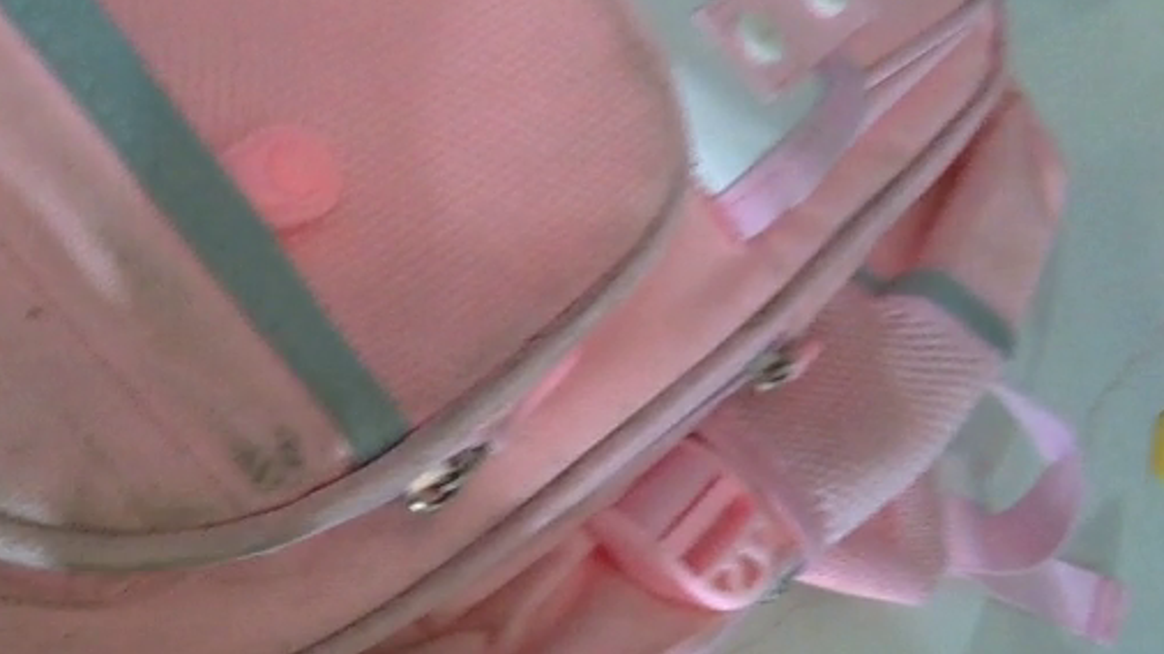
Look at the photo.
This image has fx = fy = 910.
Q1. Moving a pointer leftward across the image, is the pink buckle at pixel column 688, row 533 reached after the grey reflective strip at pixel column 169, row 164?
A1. No.

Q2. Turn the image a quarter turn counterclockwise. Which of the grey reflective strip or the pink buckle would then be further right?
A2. The pink buckle.

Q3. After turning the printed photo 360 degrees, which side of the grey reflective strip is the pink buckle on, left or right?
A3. Right.

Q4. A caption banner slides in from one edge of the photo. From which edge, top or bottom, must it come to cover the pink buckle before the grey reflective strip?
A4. Bottom.

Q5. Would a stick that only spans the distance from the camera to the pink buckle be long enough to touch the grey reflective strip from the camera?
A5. Yes.

